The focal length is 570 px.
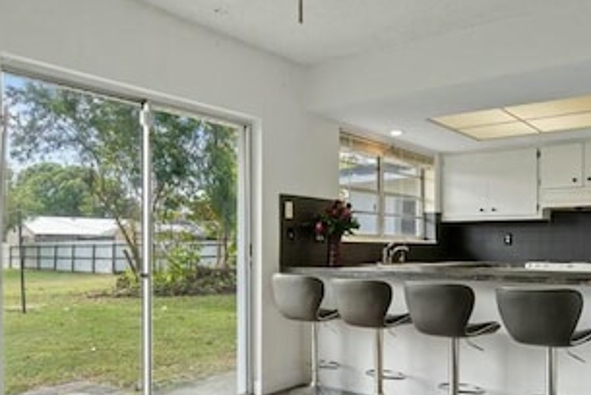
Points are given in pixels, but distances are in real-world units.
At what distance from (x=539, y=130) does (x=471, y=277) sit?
2.62m

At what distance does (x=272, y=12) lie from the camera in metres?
3.82

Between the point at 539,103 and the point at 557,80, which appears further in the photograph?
the point at 539,103

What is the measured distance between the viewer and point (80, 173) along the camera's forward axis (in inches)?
136

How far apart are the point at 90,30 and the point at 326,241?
98.6 inches

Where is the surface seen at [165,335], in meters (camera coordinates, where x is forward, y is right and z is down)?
(3.82, -0.88, 0.95)

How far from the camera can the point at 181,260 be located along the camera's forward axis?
396 cm

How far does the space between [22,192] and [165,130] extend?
107 centimetres

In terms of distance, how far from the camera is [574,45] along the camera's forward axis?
3.56m

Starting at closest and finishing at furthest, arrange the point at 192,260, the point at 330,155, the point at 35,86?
the point at 35,86 → the point at 192,260 → the point at 330,155

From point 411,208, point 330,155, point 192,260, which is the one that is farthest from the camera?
point 411,208

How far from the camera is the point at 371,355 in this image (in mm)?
4346

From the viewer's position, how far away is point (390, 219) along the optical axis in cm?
616

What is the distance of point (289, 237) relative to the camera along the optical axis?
4671 millimetres

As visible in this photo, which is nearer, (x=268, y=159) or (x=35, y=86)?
(x=35, y=86)

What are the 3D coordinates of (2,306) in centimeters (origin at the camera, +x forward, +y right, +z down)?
(298, -153, 58)

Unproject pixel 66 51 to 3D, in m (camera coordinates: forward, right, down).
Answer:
(3.28, -1.26, -0.79)

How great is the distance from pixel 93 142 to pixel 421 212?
4.13 meters

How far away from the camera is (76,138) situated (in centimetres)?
346

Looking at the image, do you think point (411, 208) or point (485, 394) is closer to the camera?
point (485, 394)

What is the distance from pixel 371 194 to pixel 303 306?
2.18 meters

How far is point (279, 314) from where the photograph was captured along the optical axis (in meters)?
4.49

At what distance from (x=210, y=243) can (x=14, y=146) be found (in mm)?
1483
